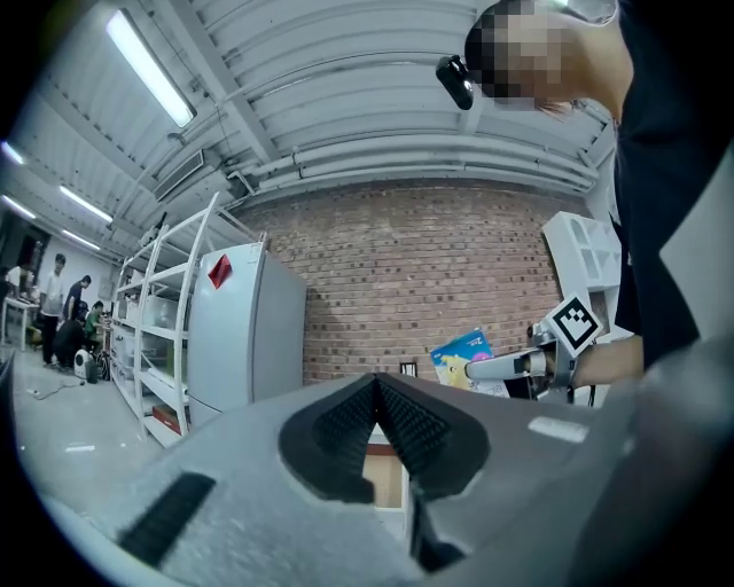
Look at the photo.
Report the depth value at the surface at x=501, y=260.
=> 1.18 m
Report the depth value at the surface at x=329, y=267.
=> 1.35 m
Report the depth value at the surface at x=497, y=392.
=> 0.18 m
Report the depth value at the surface at x=232, y=339.
=> 0.64 m
Report the depth value at the surface at x=218, y=222.
=> 1.01 m
Report the depth value at the surface at x=528, y=304.
=> 1.07 m
